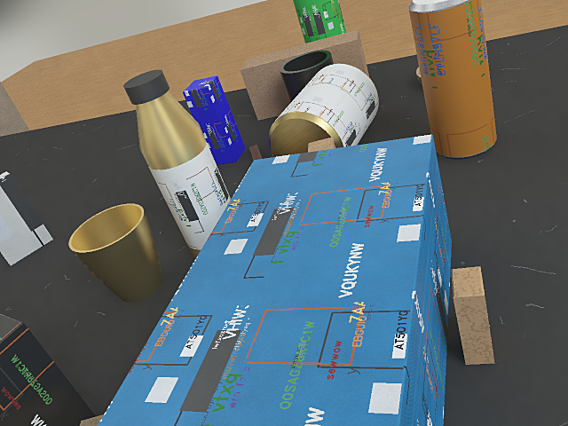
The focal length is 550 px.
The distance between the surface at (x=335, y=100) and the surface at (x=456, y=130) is 0.108 metres.
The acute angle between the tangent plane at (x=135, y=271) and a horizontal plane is 78 deg.
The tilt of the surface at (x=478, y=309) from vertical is 0 deg.
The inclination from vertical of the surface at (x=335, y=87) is 62 deg.
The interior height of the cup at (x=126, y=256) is 0.060 metres.
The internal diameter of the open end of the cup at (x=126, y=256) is 0.058 metres.
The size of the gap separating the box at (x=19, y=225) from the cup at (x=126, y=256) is 0.148 metres.
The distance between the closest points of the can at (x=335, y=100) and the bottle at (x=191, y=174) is 0.068 metres.
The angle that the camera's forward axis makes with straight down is 59 deg.
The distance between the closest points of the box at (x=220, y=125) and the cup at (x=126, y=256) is 0.165 metres.
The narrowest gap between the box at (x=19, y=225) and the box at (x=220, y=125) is 0.187 metres.
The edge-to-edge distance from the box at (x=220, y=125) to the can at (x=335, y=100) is 0.080 metres.
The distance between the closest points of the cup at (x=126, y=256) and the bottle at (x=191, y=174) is 0.018 metres.
